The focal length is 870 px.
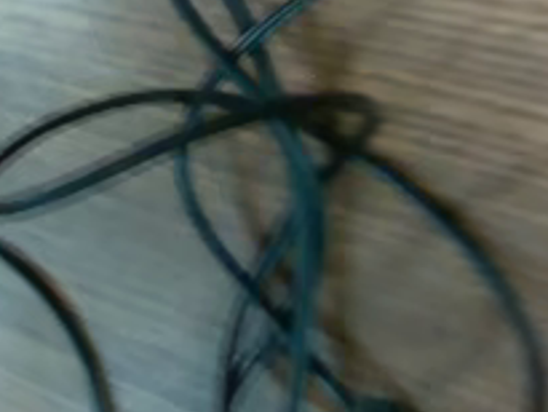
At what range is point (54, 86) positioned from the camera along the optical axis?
8.64 inches

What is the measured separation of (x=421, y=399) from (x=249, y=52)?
0.085 m

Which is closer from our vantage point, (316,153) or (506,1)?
(506,1)

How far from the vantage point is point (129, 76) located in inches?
8.30

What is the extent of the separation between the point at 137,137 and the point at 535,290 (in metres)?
0.094

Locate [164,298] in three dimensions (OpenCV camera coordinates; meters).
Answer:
(-0.028, 0.023, 0.223)

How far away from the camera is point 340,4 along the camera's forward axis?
0.190 metres

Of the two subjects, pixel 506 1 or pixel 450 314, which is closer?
pixel 506 1

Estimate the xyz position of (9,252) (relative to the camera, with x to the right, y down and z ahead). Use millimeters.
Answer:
(-74, 14, 238)

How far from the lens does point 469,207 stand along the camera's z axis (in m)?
0.192

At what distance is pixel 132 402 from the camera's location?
9.25 inches

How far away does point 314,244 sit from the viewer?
206mm

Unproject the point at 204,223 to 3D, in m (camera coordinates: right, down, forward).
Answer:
(-0.017, 0.004, 0.214)

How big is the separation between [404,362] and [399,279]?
0.019 metres

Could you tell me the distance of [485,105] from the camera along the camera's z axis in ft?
0.609

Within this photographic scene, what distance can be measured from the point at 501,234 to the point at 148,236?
0.082 meters

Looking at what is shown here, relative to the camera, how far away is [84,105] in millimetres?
218

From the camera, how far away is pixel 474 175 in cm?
19.0

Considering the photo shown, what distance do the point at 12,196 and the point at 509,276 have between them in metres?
0.126
